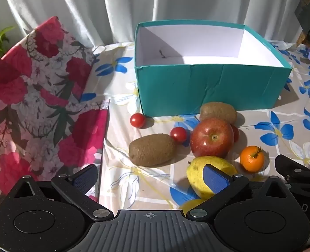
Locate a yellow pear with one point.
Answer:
[200, 176]

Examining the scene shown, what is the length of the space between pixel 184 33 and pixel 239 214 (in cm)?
40.9

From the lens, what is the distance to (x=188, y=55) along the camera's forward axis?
41.5cm

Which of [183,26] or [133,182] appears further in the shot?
[183,26]

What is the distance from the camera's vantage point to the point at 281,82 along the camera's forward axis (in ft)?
0.767

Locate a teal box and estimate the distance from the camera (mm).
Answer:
(211, 88), 248 mm

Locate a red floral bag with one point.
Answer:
(30, 103)

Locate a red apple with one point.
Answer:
[211,138]

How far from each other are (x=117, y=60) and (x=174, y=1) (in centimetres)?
25.6

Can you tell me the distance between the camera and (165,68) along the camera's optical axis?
0.707ft

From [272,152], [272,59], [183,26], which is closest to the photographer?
[272,152]

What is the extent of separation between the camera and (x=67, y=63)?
332mm

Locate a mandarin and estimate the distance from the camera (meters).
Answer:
(252, 158), 0.204 meters

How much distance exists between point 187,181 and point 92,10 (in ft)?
1.752

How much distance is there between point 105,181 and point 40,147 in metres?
0.139

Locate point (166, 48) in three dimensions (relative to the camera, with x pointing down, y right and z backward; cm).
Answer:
(-20.2, 3.2, -39.7)

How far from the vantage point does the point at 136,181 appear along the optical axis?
23.1cm

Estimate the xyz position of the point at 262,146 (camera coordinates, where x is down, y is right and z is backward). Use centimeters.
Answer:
(3.7, 19.2, -24.8)

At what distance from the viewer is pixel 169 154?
22.8 centimetres

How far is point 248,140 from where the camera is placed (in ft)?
0.845

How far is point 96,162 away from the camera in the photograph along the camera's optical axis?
0.250 meters

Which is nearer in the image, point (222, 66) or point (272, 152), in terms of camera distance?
point (222, 66)
